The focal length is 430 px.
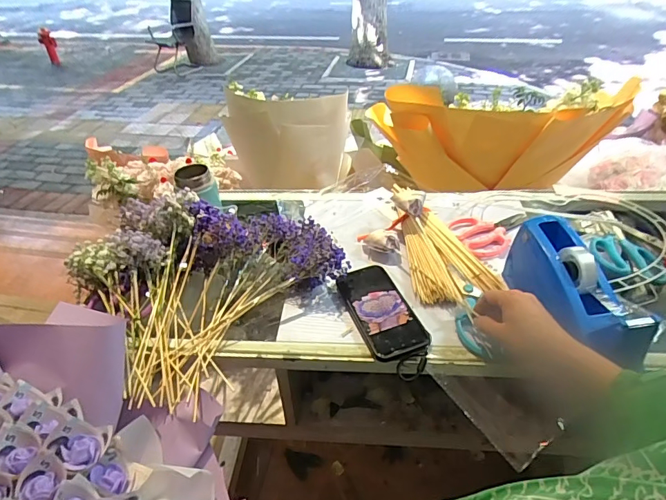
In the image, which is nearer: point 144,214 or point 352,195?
point 144,214

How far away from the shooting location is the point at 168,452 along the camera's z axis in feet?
1.569

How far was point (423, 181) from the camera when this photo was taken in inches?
43.77

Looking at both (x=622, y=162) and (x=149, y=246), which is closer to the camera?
(x=149, y=246)

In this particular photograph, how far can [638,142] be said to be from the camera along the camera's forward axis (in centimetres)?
114.0

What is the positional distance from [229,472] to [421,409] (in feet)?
2.235

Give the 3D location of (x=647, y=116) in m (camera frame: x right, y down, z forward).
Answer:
(0.965, -0.411, 1.326)

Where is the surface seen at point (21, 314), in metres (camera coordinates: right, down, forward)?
(-1.221, 0.253, 1.690)

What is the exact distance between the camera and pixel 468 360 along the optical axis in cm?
53.1

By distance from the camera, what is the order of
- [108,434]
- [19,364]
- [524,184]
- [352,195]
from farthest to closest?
[524,184] → [352,195] → [19,364] → [108,434]

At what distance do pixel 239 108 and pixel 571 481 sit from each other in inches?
44.59

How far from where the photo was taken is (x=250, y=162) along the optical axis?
1.373m

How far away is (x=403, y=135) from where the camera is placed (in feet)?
3.073

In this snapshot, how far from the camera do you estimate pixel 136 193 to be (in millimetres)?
1280

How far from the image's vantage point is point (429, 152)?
3.298 feet

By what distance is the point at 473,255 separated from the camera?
669mm

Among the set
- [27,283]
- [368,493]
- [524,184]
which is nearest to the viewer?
[524,184]

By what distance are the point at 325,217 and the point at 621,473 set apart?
60.6cm

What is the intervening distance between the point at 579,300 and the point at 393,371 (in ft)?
0.772

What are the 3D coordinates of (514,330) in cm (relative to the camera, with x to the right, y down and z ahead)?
(20.0, 8.9, 47.6)

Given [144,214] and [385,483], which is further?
[385,483]

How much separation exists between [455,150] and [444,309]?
1.589ft

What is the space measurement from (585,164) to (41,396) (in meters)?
1.310
